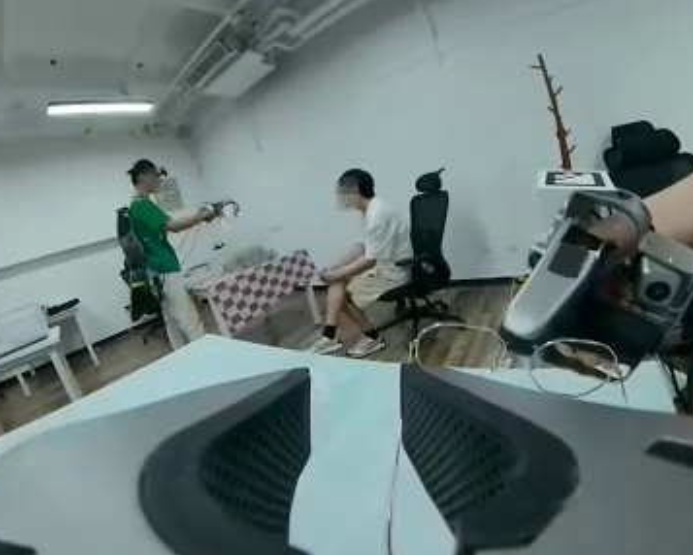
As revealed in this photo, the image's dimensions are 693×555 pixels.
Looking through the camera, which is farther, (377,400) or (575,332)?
(377,400)

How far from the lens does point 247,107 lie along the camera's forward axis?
3.42 m

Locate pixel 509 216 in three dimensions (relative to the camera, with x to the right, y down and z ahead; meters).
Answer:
(1.363, -0.476, 2.218)

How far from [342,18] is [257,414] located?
3481 mm

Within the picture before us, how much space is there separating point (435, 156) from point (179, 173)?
393.1 cm

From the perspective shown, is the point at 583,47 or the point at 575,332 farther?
the point at 583,47

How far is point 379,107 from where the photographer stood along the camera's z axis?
2.49m

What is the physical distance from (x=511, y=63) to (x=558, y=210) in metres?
2.51

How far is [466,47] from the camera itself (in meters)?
1.87

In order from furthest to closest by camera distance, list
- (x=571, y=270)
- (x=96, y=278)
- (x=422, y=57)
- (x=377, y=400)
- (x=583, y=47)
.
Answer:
1. (x=96, y=278)
2. (x=422, y=57)
3. (x=583, y=47)
4. (x=377, y=400)
5. (x=571, y=270)

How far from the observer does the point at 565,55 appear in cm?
150.1

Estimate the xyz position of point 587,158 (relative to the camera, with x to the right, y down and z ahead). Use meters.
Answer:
(1.839, -0.837, 1.722)

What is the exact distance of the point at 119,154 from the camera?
10.892ft

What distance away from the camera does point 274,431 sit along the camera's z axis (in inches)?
3.28

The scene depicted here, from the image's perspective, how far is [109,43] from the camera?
195.9 centimetres

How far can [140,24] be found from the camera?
1.91 meters

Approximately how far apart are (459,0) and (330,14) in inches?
46.49
